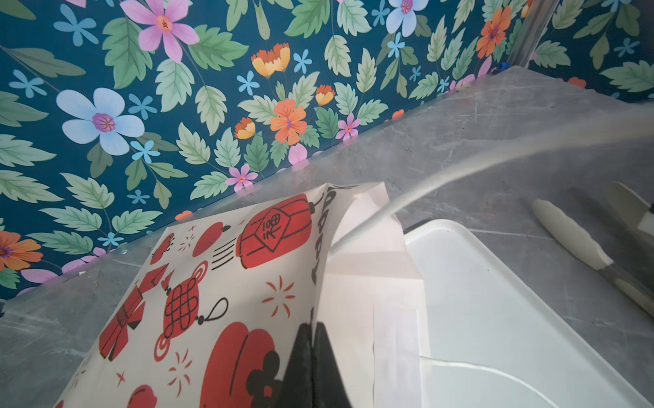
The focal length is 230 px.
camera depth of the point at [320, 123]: 45.3 cm
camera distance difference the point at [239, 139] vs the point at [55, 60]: 14.7 cm
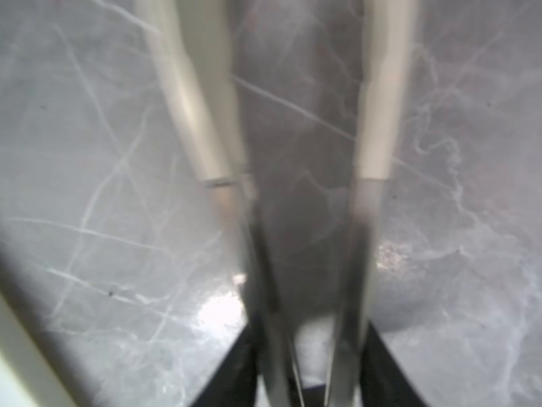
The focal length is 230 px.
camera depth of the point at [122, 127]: 8.7 cm
